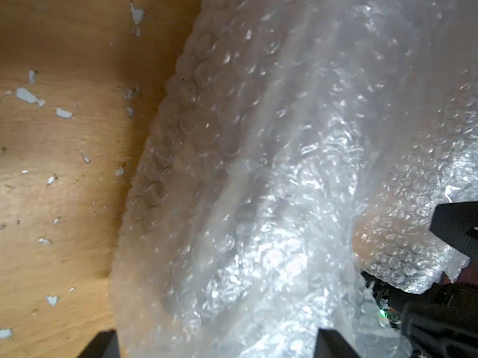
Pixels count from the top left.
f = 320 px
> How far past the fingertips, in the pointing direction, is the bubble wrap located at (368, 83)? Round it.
About 7 cm.
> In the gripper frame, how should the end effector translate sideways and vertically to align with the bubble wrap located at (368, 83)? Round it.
Right by 6 cm, up by 6 cm.
